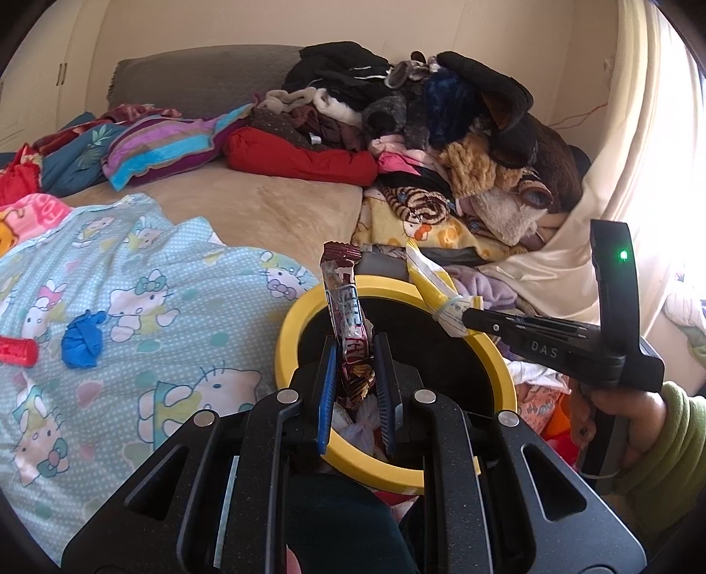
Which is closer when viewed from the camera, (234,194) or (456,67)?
(234,194)

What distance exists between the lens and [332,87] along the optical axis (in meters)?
0.82

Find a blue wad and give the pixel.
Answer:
(84, 340)

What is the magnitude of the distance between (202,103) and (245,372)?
1.65 m

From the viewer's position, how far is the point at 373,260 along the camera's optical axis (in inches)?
35.49

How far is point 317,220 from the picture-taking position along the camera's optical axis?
58.0 centimetres

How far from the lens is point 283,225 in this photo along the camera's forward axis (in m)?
0.51

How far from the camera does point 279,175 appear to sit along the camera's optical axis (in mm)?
776

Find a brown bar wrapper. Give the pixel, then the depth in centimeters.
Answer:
(348, 326), 11.7 centimeters

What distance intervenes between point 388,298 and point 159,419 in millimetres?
309

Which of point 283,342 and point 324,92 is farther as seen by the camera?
point 324,92

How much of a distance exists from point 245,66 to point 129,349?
161.1cm

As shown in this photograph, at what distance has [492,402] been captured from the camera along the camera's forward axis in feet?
0.88

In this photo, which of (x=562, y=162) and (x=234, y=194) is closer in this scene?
(x=234, y=194)

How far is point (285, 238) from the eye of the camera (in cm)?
47.6

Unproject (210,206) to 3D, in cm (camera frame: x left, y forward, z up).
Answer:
(30.6, 51.4, 16.2)

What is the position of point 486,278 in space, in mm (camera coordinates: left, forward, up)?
(-360, 671, 8)

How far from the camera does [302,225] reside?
532 mm

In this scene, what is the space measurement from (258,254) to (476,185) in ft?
2.29
